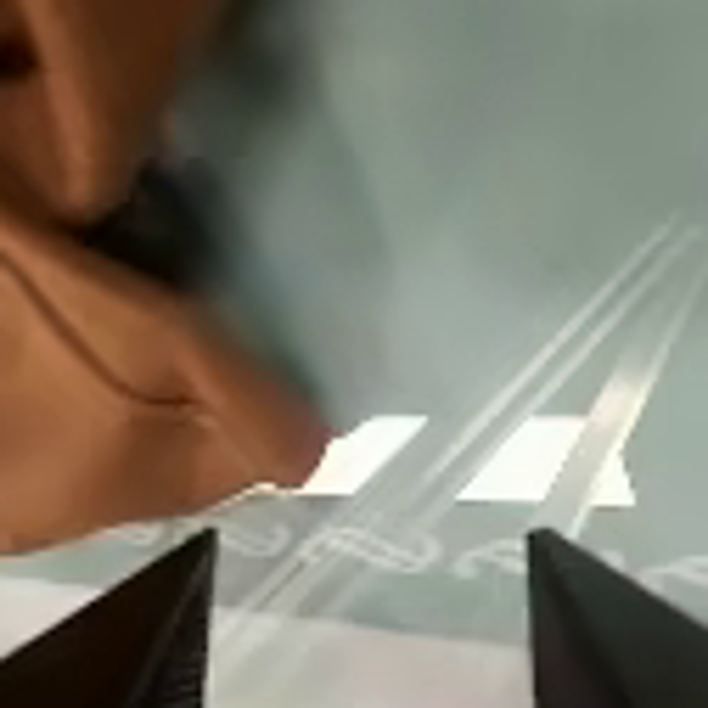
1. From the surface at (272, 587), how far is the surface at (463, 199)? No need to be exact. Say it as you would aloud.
eleven centimetres
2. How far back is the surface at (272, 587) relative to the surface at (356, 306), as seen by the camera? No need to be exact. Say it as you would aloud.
five centimetres
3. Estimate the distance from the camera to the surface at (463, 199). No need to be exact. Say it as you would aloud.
nineteen centimetres
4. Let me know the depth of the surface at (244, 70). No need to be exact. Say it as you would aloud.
twenty centimetres
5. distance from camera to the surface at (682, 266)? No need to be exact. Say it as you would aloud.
eighteen centimetres
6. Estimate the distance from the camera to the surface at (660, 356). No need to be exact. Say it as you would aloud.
nineteen centimetres
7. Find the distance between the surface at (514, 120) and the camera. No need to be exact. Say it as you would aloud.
eighteen centimetres
